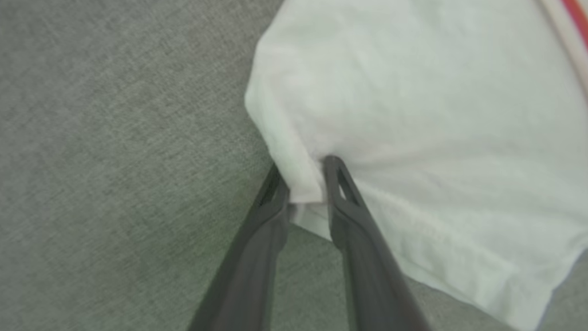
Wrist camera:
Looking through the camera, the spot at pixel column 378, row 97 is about 8.7cm away.
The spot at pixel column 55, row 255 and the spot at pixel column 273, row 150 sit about 9.3cm from each other.
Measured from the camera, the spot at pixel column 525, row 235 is 10.1cm away.
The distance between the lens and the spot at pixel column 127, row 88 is 8.7cm.
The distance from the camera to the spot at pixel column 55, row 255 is 10.5cm.
